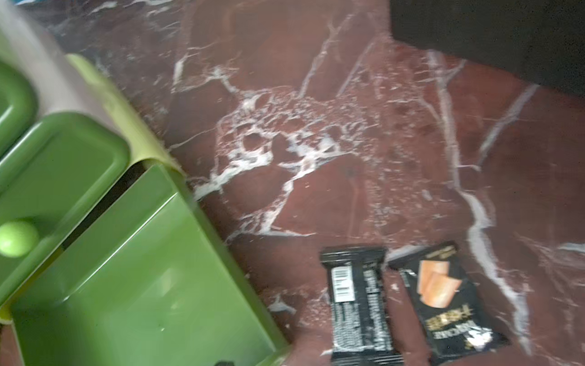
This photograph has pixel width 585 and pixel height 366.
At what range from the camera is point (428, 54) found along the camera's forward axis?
0.988 ft

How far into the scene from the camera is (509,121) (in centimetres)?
25.8

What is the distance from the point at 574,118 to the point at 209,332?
0.345 m

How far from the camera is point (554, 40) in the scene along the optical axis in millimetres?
216

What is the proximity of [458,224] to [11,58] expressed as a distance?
1.051 ft

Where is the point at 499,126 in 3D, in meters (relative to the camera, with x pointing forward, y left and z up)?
(0.259, -0.174, 0.044)

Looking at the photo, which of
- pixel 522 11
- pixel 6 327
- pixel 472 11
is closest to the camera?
pixel 522 11

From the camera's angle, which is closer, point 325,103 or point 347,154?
point 347,154

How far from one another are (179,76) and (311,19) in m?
0.177

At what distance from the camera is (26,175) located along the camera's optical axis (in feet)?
0.691

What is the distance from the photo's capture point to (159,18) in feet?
1.475

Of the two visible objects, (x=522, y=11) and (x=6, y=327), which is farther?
(x=6, y=327)

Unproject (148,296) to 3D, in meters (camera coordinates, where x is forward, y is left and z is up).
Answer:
(0.299, 0.143, -0.105)

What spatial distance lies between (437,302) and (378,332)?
1.86 inches

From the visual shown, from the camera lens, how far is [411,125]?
0.929ft

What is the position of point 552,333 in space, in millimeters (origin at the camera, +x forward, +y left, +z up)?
(203, -178, -96)

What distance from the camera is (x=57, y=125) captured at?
0.207m

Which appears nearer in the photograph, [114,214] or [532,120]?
[532,120]

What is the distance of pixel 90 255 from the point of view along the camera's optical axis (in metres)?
0.309

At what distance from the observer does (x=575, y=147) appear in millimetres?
236

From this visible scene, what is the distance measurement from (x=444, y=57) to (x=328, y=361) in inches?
10.83

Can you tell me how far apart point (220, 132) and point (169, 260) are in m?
0.138

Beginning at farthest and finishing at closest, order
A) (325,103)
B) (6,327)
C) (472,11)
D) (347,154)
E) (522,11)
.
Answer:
(6,327)
(325,103)
(347,154)
(472,11)
(522,11)
